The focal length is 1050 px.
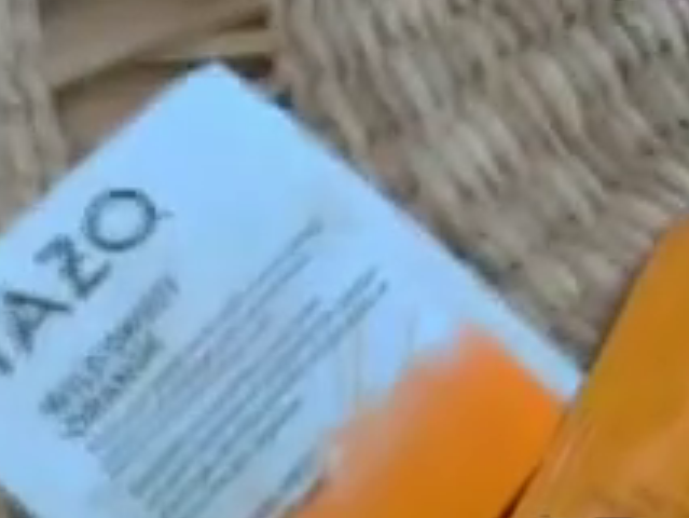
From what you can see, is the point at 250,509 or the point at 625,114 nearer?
the point at 250,509

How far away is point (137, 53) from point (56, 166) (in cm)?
2.3

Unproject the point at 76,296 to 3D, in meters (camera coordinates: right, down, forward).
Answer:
(-0.039, 0.006, 0.159)

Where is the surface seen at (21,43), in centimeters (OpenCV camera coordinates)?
(-5.0, -3.3, 17.5)

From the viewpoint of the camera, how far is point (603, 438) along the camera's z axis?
14.9 cm

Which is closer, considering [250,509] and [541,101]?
[250,509]

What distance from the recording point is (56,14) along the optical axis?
6.96 inches

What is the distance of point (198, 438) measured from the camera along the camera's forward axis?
15.1 cm

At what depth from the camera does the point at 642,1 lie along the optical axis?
0.583ft

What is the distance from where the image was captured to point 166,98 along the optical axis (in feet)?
0.561

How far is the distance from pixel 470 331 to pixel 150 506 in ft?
0.173

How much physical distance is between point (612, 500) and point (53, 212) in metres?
0.093

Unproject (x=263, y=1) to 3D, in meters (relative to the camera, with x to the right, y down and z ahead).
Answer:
(-0.012, -0.041, 0.177)

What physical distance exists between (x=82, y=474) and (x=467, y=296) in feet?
0.202

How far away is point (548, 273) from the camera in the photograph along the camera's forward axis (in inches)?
6.34

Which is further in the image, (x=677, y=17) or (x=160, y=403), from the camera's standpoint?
(x=677, y=17)

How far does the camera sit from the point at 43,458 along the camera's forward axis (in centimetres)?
15.1

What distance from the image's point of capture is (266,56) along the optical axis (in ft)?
0.570

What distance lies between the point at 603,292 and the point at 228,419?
6.0 centimetres

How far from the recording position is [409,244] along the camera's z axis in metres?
0.162
